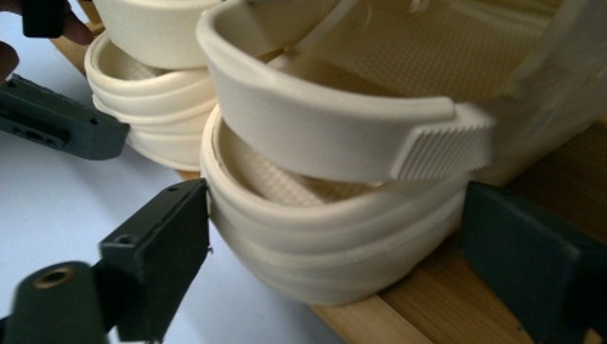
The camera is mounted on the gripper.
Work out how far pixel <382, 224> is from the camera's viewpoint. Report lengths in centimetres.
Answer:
Depth: 9.6 centimetres.
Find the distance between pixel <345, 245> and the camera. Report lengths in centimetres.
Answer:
That's 9.7 centimetres.
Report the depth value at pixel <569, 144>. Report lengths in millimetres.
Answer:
It's about 159 millimetres away.
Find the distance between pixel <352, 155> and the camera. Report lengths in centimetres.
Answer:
It's about 7.8 centimetres away.
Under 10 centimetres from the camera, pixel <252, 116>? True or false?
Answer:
true
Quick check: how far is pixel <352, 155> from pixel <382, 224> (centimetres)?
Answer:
About 3.0 centimetres apart.
